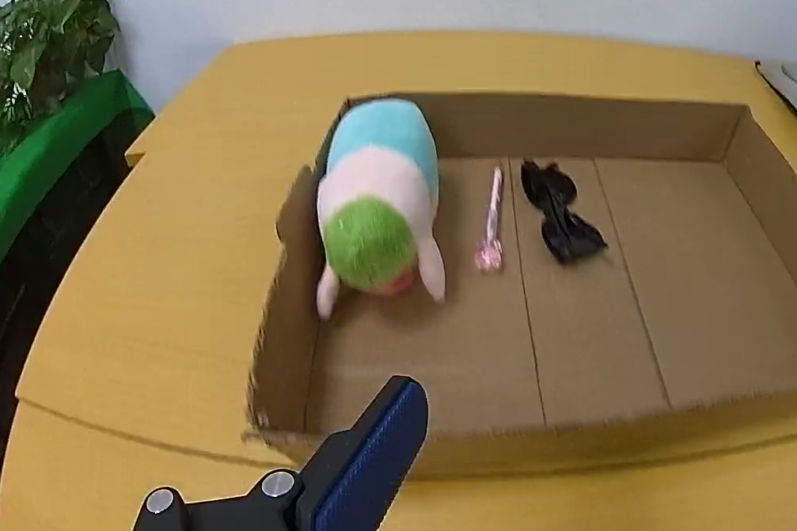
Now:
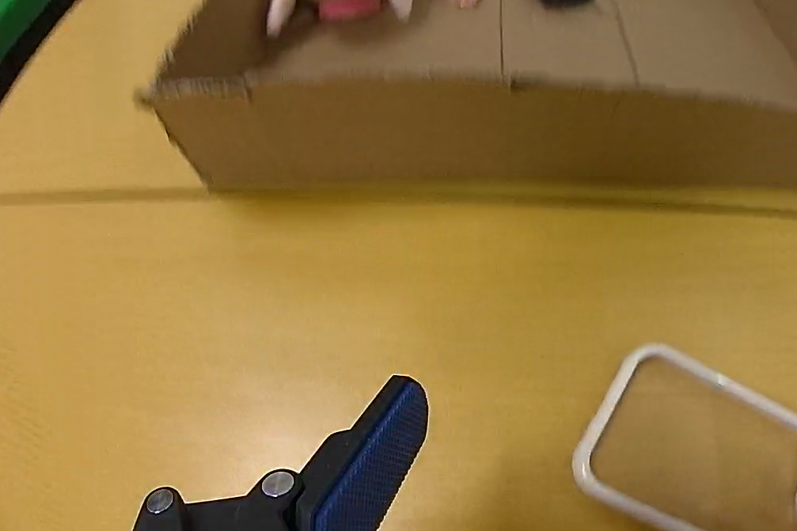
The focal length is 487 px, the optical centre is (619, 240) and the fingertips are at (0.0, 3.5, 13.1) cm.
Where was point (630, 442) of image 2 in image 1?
out of view
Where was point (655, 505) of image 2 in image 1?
out of view
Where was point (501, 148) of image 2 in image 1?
[542, 448]
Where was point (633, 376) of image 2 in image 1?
out of view
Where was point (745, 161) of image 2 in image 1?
[747, 419]
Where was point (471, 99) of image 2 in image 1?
[518, 438]
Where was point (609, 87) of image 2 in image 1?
[631, 418]
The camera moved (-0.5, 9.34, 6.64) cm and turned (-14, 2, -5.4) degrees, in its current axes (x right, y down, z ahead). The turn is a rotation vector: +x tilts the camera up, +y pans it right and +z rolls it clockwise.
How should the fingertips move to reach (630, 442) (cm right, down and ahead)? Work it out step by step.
In image 1: out of view, so can't triangulate
Depth ≈ 19.4 cm
Right of the camera ≈ 0.5 cm
Down from the camera ≈ 8.6 cm
From the fingertips = (right, down, depth) − fingertips = (0.5, 8.6, 19.4) − (0.0, 3.5, 13.1) = (0.5, 5.1, 6.3) cm
Between the fingers? no
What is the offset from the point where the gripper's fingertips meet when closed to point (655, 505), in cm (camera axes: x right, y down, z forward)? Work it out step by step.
In image 1: out of view, so can't triangulate
Depth ≈ 18.2 cm
Right of the camera ≈ 1.5 cm
Down from the camera ≈ 11.1 cm
From the fingertips = (right, down, depth) − fingertips = (1.5, 11.1, 18.2) − (0.0, 3.5, 13.1) = (1.5, 7.6, 5.1) cm
Between the fingers? no
